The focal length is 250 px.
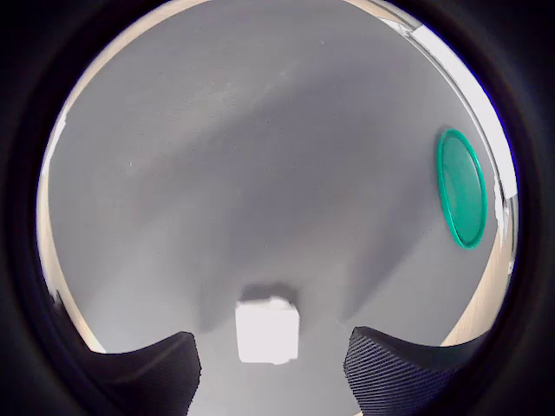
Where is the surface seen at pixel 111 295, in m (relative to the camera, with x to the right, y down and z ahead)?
(-0.089, 0.043, 0.086)

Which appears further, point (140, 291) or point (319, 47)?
point (319, 47)

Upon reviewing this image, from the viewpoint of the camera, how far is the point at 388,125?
0.111 m

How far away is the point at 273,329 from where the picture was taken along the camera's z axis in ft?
0.278

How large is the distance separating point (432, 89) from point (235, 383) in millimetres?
245

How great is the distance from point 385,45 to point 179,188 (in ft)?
0.611

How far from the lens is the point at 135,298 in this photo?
8.8 cm

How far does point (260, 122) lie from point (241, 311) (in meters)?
0.080

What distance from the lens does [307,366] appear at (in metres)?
0.096

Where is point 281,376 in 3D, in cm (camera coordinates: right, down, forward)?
(0.1, 8.1, 9.4)

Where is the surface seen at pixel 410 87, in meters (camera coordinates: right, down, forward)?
(0.092, -0.091, 0.118)

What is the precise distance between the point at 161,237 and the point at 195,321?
0.040 m

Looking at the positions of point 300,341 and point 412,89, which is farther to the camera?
point 412,89

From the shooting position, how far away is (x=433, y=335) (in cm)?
10.7

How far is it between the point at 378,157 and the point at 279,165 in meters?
0.049

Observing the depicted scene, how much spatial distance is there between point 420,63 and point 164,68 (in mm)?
210

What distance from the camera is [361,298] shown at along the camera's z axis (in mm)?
102

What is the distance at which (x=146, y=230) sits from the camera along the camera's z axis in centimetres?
9.2

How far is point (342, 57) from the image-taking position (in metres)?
0.112

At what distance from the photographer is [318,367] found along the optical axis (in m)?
0.097
